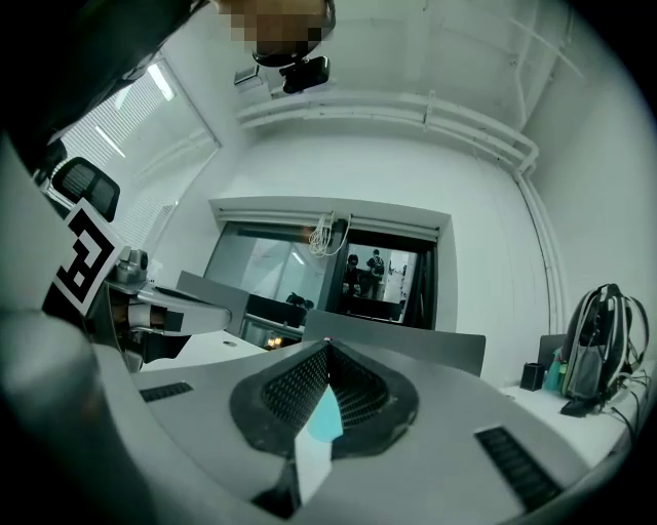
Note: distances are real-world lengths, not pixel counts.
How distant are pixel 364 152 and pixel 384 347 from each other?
1.479 metres

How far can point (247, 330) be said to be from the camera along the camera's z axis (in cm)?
171.3

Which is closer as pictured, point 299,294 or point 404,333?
point 404,333

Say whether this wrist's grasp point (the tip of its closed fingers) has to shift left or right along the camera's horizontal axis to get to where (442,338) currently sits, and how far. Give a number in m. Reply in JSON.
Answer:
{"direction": "right", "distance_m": 0.452}

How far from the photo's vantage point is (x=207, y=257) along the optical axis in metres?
1.424

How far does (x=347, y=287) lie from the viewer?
144.0cm

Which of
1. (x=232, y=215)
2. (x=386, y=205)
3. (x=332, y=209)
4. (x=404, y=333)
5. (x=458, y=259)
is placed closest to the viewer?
(x=404, y=333)

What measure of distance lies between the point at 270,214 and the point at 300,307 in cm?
97.3

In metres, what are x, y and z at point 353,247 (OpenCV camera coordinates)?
(0.222, -0.152, 1.450)

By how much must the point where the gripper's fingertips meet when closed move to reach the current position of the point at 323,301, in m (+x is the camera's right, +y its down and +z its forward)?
(-0.035, 0.206, 0.923)

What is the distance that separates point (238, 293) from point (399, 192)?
3.970ft

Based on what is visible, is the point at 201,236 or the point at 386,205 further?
the point at 201,236

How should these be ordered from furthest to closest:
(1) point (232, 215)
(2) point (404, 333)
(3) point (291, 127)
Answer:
1. (3) point (291, 127)
2. (1) point (232, 215)
3. (2) point (404, 333)

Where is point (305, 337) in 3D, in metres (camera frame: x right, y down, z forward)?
(-0.105, 0.317, 0.621)

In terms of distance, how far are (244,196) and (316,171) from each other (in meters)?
0.652

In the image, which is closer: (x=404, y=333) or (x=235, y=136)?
(x=404, y=333)

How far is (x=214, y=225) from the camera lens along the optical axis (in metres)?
1.413

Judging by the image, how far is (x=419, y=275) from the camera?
3.813 ft

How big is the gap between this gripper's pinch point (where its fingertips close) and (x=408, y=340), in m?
0.579

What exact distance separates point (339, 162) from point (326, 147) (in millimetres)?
314

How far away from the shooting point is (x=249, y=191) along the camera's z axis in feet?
3.951

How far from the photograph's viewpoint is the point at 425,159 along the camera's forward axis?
3.610ft

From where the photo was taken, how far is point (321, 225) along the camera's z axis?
113.2cm

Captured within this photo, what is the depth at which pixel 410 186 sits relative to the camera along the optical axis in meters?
0.998

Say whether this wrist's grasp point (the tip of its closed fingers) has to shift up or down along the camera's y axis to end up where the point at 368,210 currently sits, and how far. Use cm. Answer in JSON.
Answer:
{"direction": "up", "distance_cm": 43.3}

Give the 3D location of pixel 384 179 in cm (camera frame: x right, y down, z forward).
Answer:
(40.6, -62.7, 104.4)

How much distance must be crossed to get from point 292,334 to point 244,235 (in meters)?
1.291
